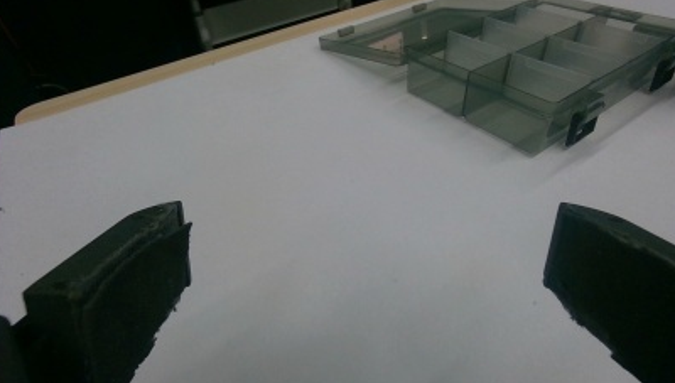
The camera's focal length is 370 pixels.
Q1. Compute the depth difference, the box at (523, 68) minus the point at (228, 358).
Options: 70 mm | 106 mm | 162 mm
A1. 106 mm

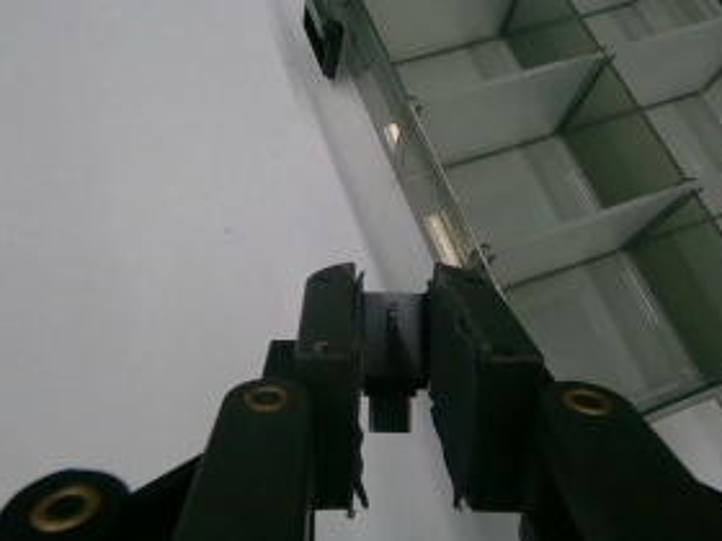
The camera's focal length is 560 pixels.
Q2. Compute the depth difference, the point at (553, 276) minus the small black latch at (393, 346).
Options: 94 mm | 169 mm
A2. 94 mm

